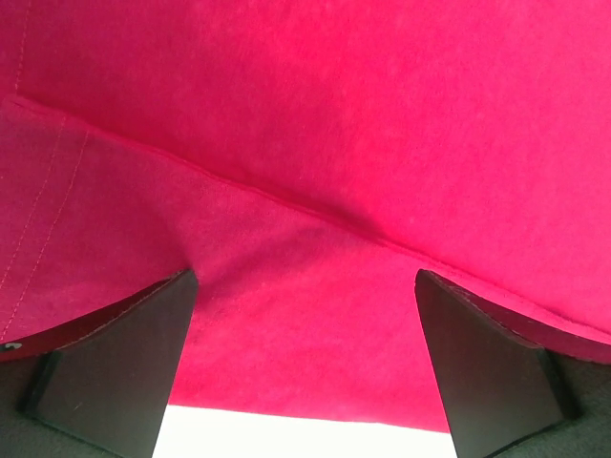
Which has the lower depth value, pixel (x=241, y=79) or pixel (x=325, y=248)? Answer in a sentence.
Pixel (x=241, y=79) is nearer.

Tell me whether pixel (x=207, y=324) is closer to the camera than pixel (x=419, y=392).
Yep

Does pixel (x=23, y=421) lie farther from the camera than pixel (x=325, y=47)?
Nope

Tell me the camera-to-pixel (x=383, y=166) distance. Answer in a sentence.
That's 15.6 cm.

